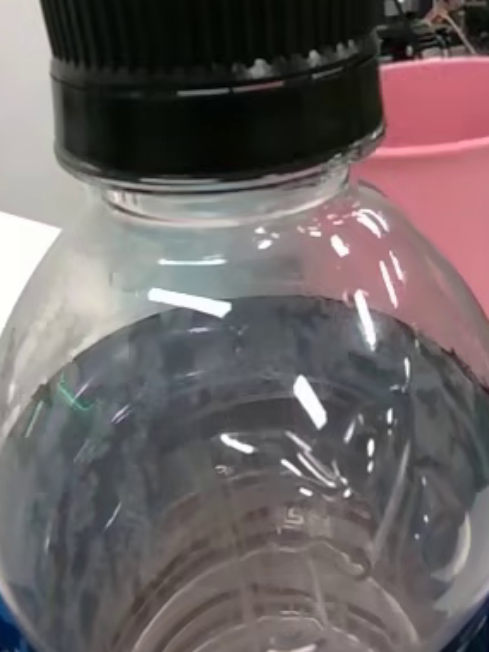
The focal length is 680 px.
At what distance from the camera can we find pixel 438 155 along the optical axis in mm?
282

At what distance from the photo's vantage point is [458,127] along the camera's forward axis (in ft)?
1.35

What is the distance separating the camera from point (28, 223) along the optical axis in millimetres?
901

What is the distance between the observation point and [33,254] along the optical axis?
0.81 metres

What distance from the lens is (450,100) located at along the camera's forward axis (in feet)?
1.34

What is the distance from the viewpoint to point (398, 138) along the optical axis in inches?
16.86

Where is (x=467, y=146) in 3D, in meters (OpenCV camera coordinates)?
(0.095, -0.077, 0.281)

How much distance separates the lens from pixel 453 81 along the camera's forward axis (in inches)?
15.87

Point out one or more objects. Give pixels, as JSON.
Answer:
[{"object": "bottle", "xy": [259, 412]}]

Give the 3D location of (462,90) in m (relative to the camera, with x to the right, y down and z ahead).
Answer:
(0.134, -0.145, 0.402)

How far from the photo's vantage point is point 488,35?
0.79 meters
